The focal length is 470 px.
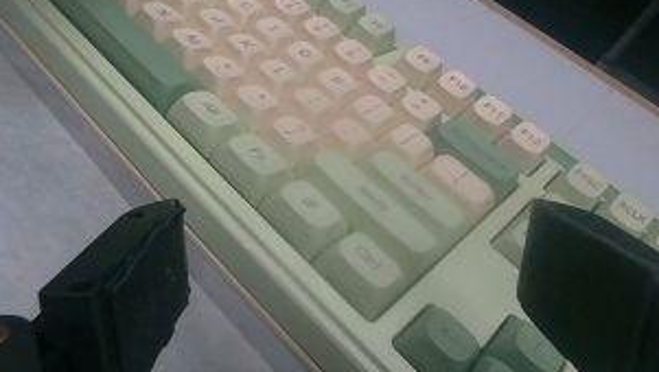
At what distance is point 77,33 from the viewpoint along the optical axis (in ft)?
0.556

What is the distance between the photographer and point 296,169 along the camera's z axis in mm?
153

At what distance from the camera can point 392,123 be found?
0.599 feet

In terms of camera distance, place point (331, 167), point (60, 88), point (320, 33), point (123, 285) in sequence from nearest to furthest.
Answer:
point (123, 285) → point (331, 167) → point (60, 88) → point (320, 33)

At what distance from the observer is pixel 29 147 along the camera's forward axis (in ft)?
0.500

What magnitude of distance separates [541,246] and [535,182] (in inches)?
4.14

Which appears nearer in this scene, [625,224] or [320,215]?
[320,215]

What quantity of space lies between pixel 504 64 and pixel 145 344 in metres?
0.334

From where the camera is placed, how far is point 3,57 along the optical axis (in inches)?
6.99

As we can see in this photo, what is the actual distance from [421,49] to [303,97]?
0.073 metres

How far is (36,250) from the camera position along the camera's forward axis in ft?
0.421

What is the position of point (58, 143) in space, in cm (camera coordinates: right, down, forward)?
(-9.2, -1.5, 15.8)

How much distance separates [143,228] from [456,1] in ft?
1.287

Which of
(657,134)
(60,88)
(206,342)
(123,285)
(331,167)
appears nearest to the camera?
(123,285)

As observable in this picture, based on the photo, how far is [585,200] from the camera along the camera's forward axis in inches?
7.10

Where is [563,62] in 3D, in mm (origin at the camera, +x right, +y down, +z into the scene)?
(189, -99, 393)

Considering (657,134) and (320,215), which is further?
(657,134)

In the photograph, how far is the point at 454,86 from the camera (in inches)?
8.04

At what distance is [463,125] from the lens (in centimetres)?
18.7

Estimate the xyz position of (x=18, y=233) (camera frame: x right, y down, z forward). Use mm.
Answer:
(-89, 13, 130)

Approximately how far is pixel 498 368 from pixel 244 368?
0.219 ft

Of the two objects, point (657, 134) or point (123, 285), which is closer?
point (123, 285)
